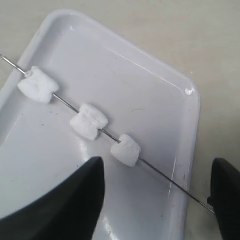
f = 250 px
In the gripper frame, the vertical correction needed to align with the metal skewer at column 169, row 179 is 3.4 inches down.
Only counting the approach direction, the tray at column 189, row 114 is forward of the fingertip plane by 6.9 inches.
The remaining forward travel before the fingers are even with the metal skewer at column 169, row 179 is 4.4 inches.
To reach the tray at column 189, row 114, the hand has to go right.
